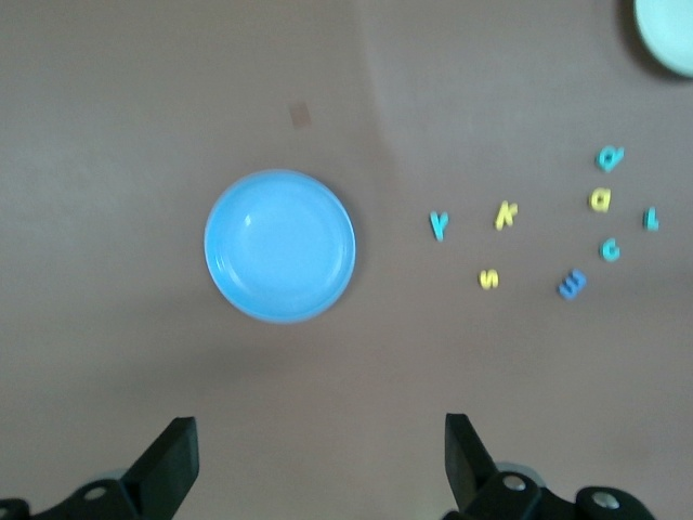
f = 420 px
Figure out the depth difference between point x=78, y=174 and the closer point x=465, y=446
In cm, please. Roughly is fine. Reply in plain English.
Point x=78, y=174 is farther by 43 cm.
From where this photo was taken, how far away is point x=521, y=313, in cm? Roughly is fine. Reply in plain English.
That's 60 cm.
Camera distance of point x=534, y=476, in cm? Roughly is fine. Reply in plain English.
64 cm, roughly.
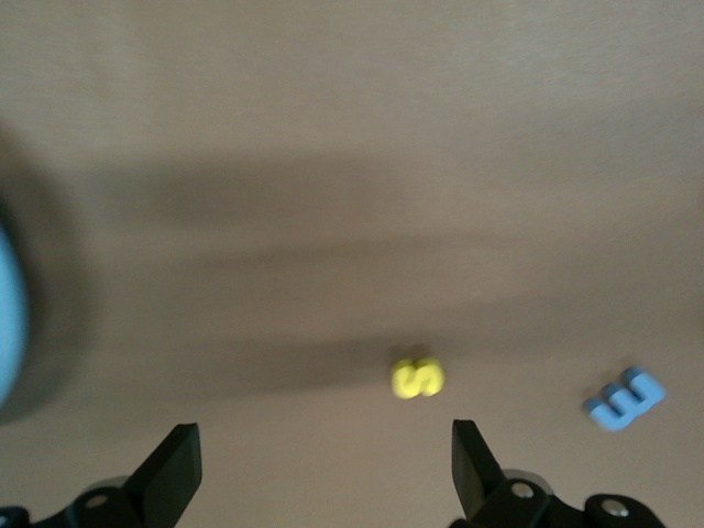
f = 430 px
From where this photo was taken, how far away is point x=439, y=65, in cm? Roughly is fine. Reply in plain English.
That's 18 cm.
Camera distance of point x=102, y=319, in cm? Roughly is fine. Reply in plain English.
21 cm, roughly.
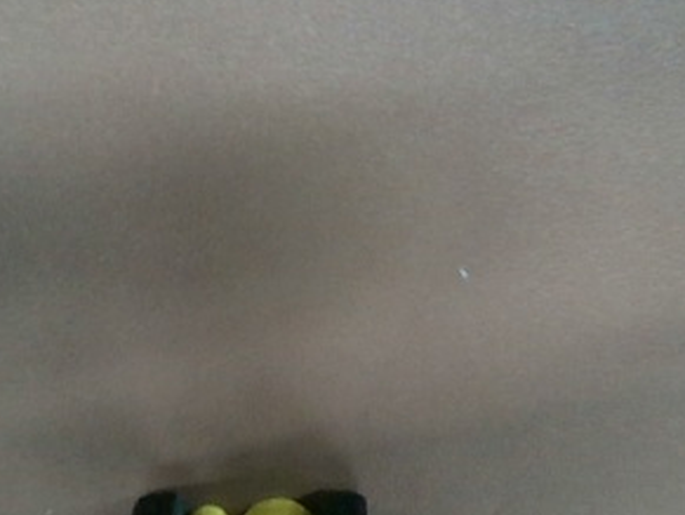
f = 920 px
From where this photo was taken, how far away is point x=639, y=104, in cm? Roughly is fine. Reply in plain English.
That's 14 cm.
Camera distance of point x=107, y=372, in cm? Roughly is fine. Reply in plain English.
15 cm, roughly.
